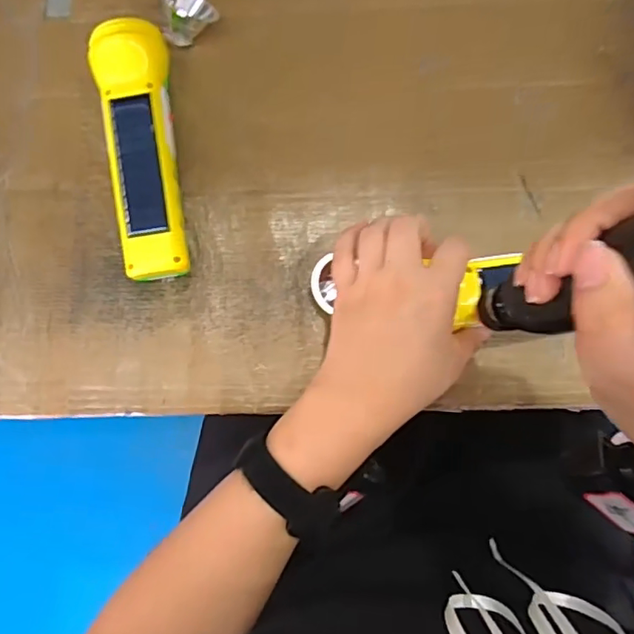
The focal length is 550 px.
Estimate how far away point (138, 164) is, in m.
0.354
